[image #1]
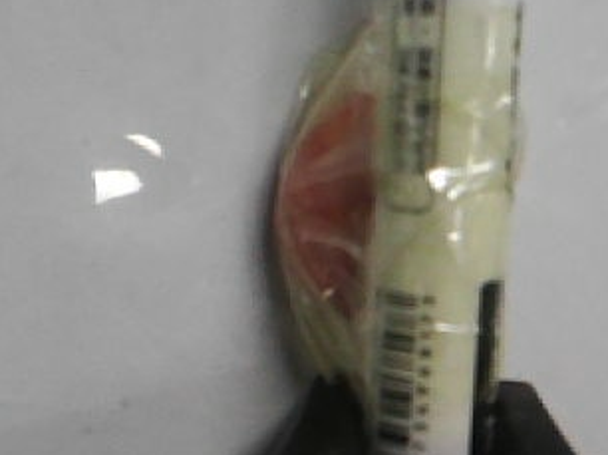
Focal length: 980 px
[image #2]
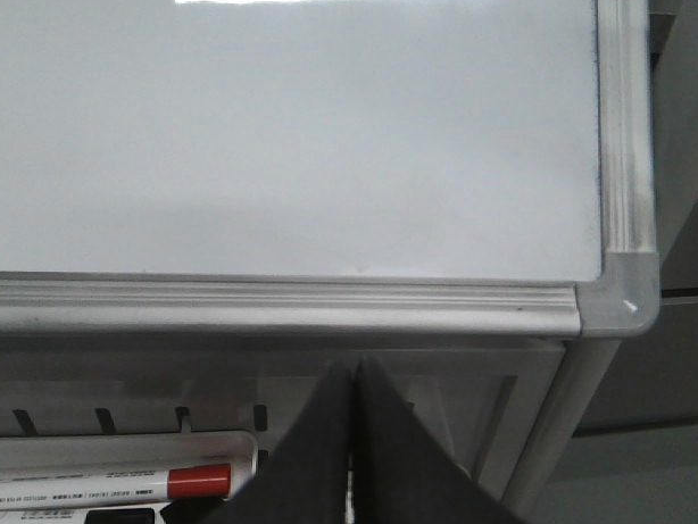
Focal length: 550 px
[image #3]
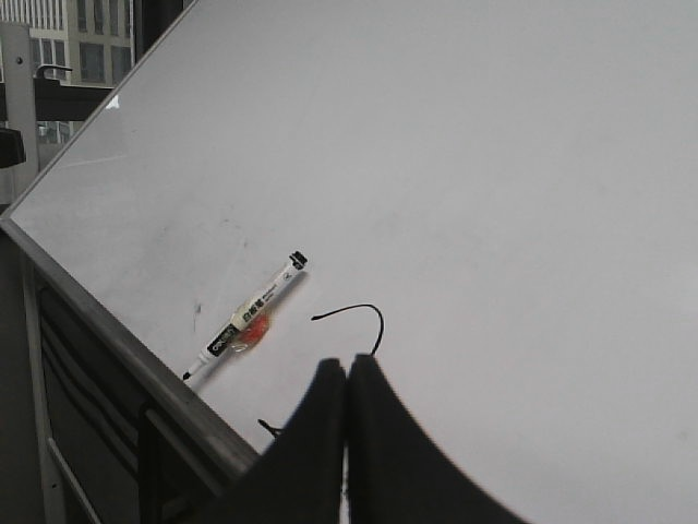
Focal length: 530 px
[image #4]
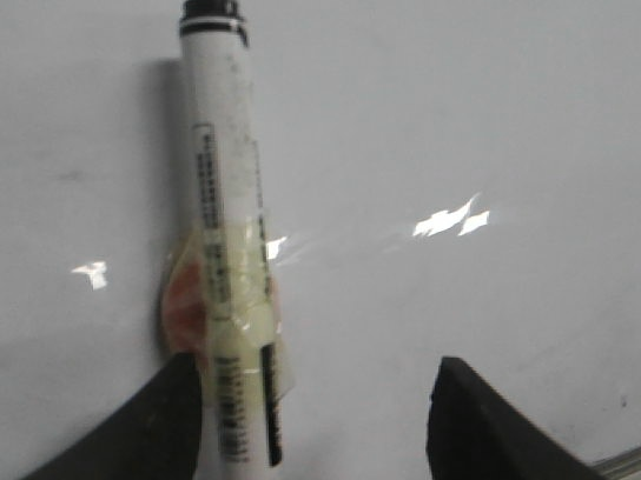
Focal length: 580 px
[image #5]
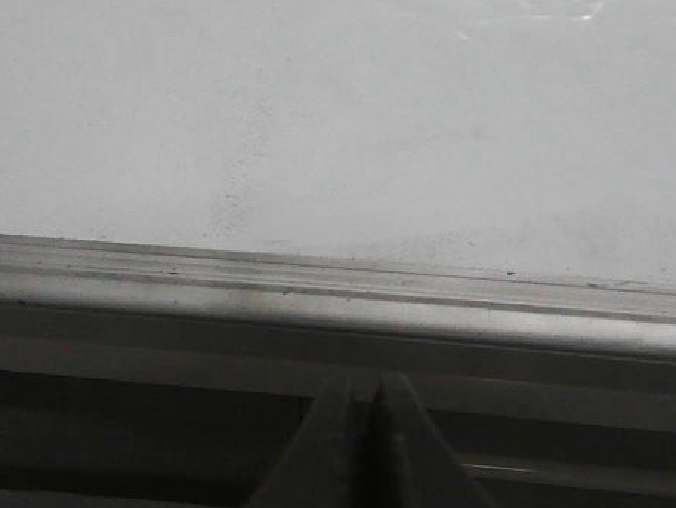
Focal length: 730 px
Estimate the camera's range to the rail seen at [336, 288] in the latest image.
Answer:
It's about 20 centimetres away.
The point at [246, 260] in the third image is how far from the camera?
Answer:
Close to 50 centimetres.
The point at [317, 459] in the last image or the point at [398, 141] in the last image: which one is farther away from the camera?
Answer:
That would be the point at [398, 141] in the last image.
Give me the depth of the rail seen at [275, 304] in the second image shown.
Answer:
Looks like 20 centimetres.
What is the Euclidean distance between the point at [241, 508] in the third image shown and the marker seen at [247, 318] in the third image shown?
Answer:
Estimated: 38 centimetres.
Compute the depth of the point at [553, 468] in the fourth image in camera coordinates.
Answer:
About 8 centimetres from the camera.
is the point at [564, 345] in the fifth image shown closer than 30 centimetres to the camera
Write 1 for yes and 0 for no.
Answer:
1
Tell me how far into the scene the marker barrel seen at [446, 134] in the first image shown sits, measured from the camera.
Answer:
About 9 centimetres from the camera.
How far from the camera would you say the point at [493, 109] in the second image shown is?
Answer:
The point at [493, 109] in the second image shown sits about 20 centimetres away.
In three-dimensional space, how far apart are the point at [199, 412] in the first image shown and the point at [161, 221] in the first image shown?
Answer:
They're about 2 centimetres apart.
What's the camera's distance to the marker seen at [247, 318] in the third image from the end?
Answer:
Depth: 43 centimetres.
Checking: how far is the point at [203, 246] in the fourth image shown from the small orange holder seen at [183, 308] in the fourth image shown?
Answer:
About 2 centimetres apart.
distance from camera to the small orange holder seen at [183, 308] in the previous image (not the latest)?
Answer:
Estimated at 13 centimetres.
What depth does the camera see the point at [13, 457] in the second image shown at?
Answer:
Maybe 30 centimetres.
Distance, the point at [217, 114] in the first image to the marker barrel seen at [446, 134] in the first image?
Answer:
About 3 centimetres, straight-line.
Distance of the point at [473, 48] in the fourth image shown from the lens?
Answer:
That's 18 centimetres.
